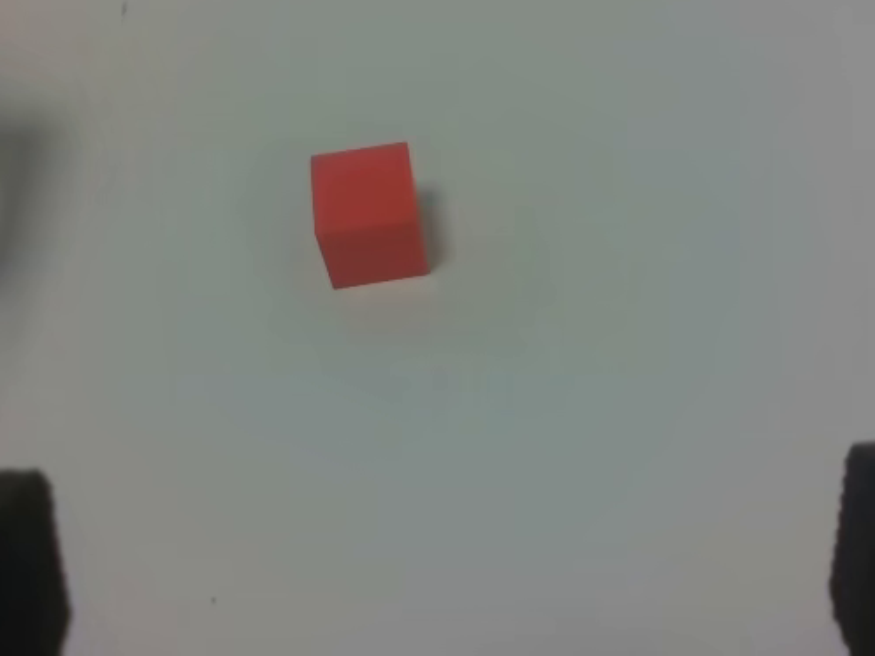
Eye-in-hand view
- Do we move right or left to line up with the matte red cube located at <369, 213>? Reply in plain English.
- From what I can see, left.
- Tool tip moves 100 mm along its heading. Still short of the matte red cube located at <369, 213> afterwards? True or false?
- True.
